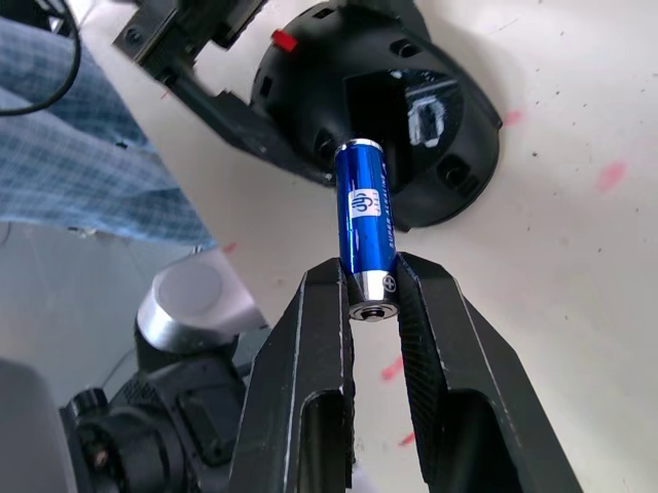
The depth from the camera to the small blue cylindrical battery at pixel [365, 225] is 10 cm.
